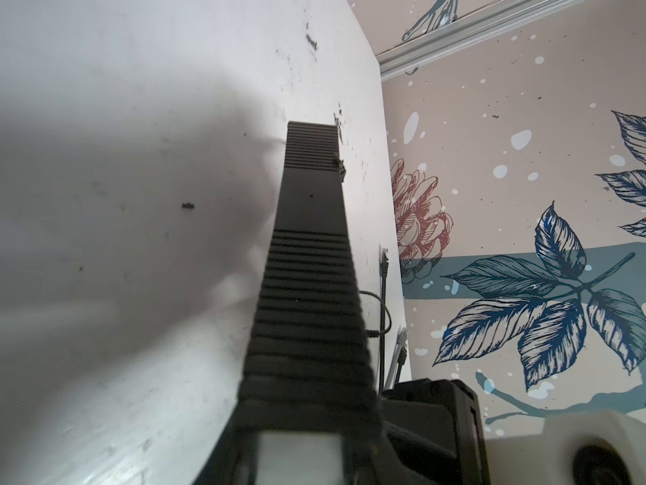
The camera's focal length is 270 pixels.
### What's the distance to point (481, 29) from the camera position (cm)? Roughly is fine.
Estimated at 56cm.

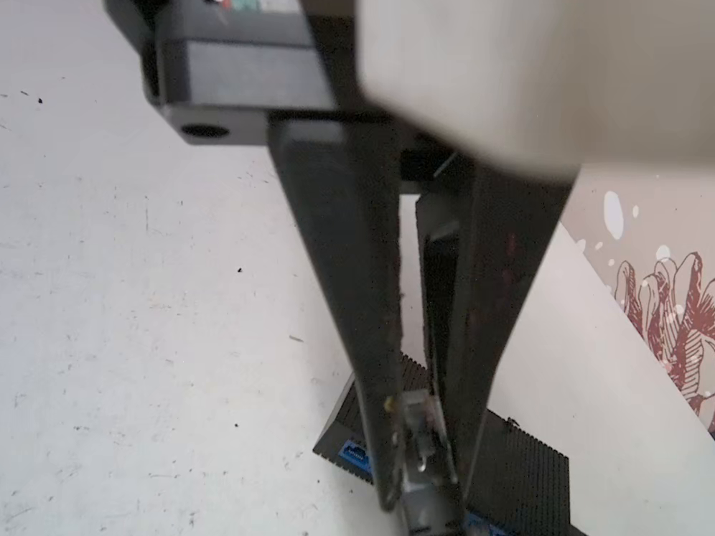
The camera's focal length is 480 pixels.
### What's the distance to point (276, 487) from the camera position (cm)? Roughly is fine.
Estimated at 22cm.

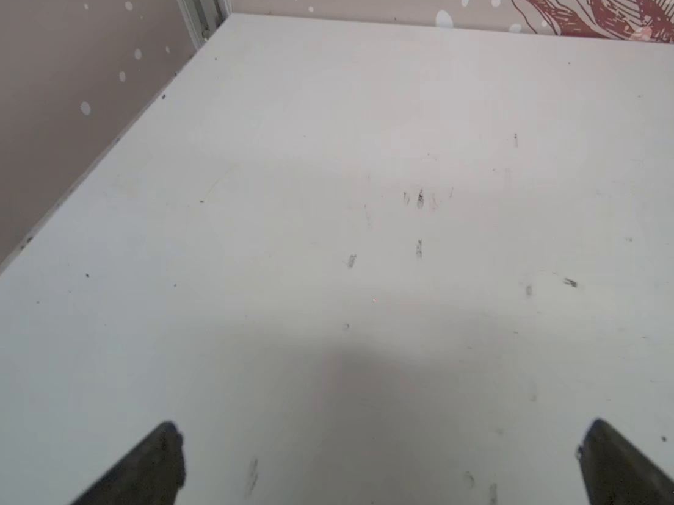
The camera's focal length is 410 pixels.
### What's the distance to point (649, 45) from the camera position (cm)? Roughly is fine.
Estimated at 33cm.

